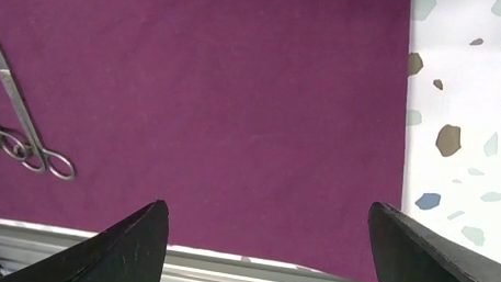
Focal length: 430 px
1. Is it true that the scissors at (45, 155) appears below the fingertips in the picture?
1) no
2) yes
1
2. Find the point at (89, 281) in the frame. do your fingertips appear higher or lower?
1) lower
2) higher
2
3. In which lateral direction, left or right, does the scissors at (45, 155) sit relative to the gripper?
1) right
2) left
2
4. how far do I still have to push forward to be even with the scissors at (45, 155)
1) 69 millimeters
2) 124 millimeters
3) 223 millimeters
2
